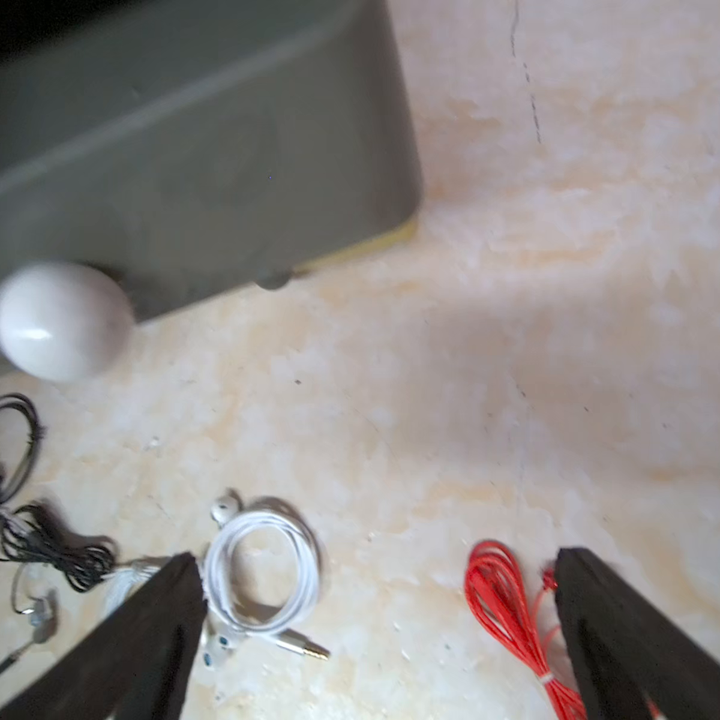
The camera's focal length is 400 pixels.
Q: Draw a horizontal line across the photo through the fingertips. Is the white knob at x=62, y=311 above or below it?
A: Above.
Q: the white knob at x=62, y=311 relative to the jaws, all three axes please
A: 3.0 inches left / 2.1 inches up / 1.0 inches forward.
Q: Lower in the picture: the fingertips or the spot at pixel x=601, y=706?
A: The spot at pixel x=601, y=706.
